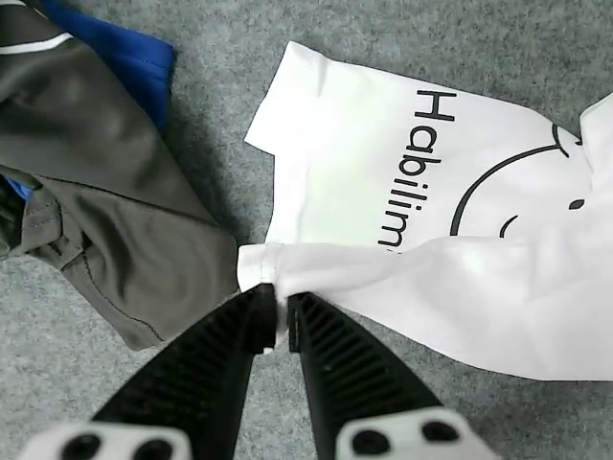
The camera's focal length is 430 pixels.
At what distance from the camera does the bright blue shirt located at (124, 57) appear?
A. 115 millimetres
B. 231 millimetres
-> B
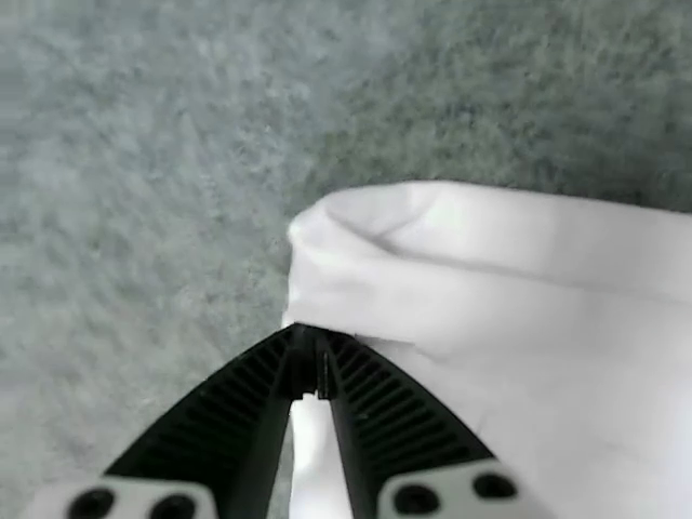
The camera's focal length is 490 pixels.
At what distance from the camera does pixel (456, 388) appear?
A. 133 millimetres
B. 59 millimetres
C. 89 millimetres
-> A
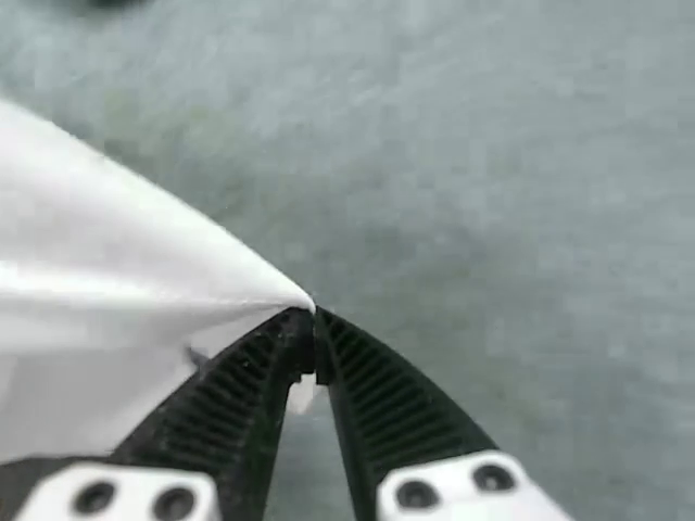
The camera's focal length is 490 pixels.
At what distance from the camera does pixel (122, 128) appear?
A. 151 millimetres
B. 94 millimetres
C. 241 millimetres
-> C
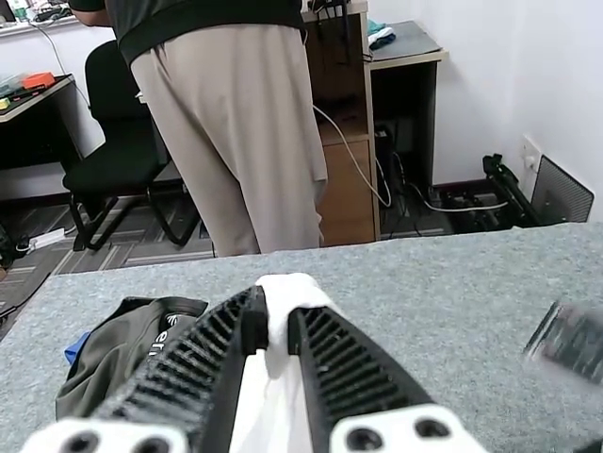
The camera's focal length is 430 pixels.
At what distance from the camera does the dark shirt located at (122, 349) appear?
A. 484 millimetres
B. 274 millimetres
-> A
